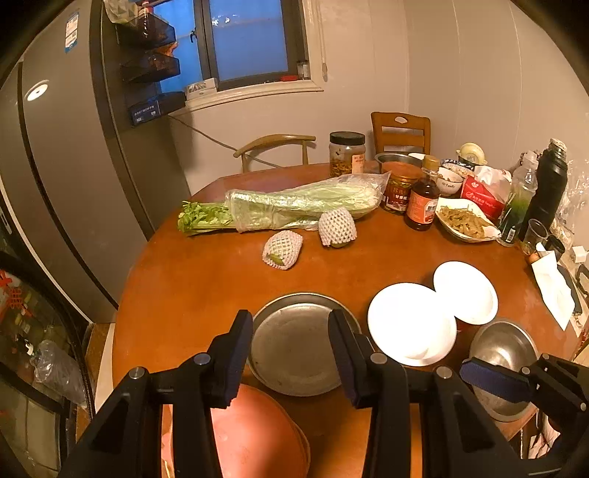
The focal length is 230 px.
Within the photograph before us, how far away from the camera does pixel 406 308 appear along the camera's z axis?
247mm

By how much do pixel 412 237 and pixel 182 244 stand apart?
1.545ft

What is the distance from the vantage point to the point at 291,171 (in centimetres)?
66.7

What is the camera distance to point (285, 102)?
1.080 m

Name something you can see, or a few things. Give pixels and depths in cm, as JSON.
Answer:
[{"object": "celery", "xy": [294, 205], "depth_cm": 37.9}, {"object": "white bowl", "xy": [409, 323], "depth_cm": 23.8}, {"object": "metal plate", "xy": [294, 346], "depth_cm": 26.2}]

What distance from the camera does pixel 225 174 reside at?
131.9 centimetres

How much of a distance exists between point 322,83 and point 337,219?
1.168m

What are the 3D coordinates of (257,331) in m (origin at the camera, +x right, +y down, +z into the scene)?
(-0.045, 0.096, 0.276)

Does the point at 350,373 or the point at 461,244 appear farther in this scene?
the point at 461,244

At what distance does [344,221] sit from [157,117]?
2.738 feet

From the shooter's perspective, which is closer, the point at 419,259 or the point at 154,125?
the point at 419,259

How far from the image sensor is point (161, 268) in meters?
0.385

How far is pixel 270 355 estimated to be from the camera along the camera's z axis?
0.254 meters

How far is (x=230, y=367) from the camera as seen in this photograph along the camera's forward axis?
0.249 feet

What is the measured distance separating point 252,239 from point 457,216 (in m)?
0.454

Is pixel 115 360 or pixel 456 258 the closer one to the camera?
pixel 115 360

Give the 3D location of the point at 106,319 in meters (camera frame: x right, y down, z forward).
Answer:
(-1.239, 0.418, 1.085)

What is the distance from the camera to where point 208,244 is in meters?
0.427
